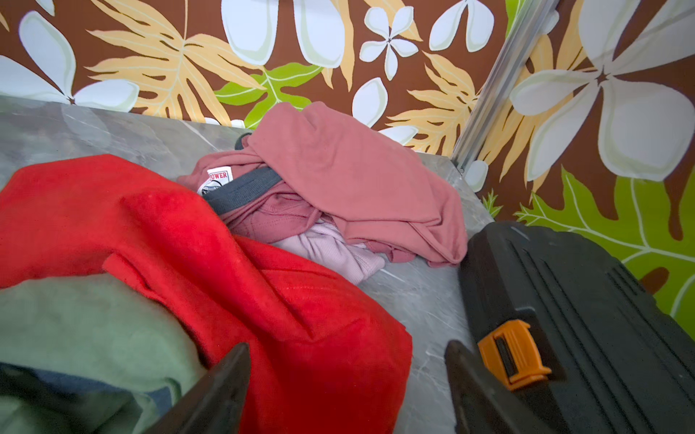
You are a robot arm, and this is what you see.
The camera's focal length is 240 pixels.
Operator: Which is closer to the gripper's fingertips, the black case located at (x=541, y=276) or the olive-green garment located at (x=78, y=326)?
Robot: the olive-green garment
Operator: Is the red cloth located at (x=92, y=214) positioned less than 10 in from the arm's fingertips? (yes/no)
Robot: yes
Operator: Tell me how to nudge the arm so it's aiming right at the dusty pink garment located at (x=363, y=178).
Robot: About 0.8 in right and 0.2 in up.
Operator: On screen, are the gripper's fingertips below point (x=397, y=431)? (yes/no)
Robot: No.
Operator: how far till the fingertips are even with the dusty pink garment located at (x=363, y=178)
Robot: 7.1 in.
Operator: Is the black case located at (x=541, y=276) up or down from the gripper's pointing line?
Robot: Move down.
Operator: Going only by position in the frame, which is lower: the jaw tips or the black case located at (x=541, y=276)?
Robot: The jaw tips are lower in the frame.
